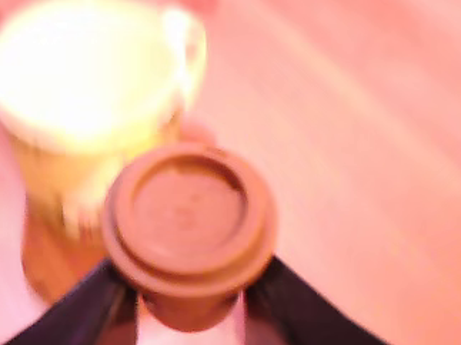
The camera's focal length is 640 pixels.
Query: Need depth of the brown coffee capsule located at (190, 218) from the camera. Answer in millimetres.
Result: approximately 98 mm
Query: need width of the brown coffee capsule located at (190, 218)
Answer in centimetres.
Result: approximately 2.6 cm
